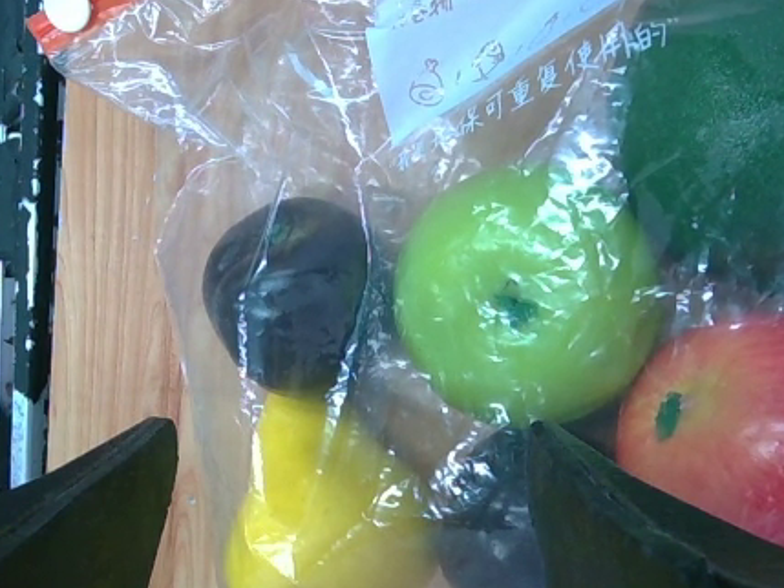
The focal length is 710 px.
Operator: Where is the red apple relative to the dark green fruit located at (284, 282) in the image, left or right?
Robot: Right
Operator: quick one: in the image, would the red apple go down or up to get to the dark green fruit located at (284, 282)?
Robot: Up
